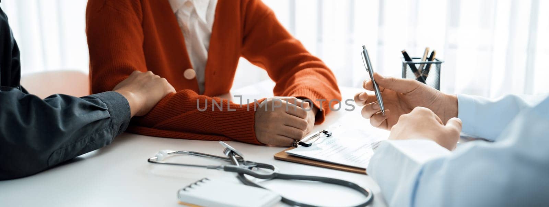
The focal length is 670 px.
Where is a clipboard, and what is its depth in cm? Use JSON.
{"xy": [315, 163], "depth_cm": 99.1}
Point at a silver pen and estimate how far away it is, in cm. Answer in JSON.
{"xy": [372, 77], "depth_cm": 114.7}
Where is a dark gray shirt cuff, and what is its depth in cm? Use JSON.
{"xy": [116, 110], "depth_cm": 108.6}
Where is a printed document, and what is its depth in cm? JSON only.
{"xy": [344, 146], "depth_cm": 106.7}
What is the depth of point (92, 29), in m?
1.30
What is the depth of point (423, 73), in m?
1.30
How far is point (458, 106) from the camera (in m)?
1.18
